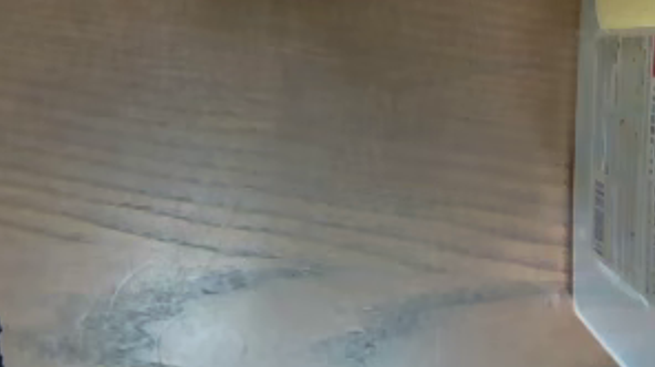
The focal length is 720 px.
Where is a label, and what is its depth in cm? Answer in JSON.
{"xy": [629, 100], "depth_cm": 22.5}
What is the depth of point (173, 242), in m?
0.27
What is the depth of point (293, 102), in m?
0.27
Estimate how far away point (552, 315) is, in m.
0.29
